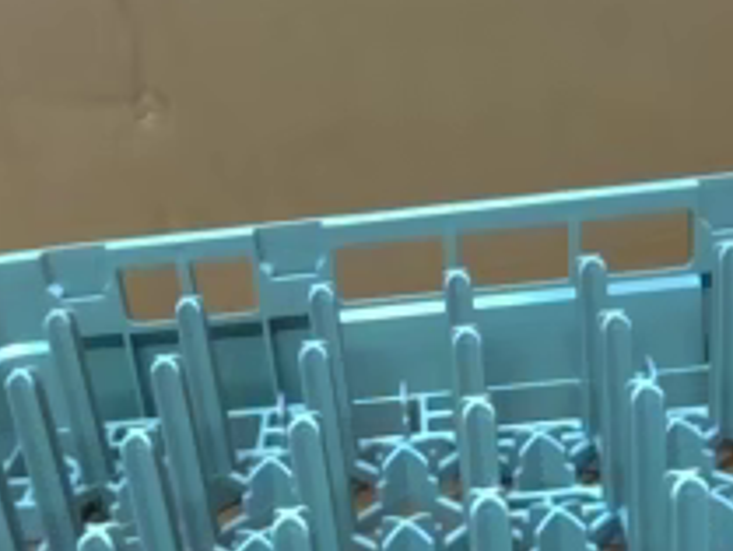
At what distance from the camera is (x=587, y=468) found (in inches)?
18.22

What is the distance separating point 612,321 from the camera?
41.6cm

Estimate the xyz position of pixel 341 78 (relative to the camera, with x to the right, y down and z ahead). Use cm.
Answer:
(-1.2, -9.9, 59.3)

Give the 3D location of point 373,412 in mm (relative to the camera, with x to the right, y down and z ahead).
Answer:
(3, 61, 497)

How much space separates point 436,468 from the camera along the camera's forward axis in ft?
1.53

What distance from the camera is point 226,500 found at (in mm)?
482

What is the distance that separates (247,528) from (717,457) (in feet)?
0.64

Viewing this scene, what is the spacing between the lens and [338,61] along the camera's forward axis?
590mm

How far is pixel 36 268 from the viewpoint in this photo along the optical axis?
0.49m

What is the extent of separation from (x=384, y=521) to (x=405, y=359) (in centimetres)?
8.5

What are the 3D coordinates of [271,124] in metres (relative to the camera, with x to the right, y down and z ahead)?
(-0.049, -0.077, 0.602)

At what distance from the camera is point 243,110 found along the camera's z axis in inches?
23.61

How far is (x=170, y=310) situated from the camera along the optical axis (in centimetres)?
51.8

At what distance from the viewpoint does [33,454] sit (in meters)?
0.43

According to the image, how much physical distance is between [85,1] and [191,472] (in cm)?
26.1
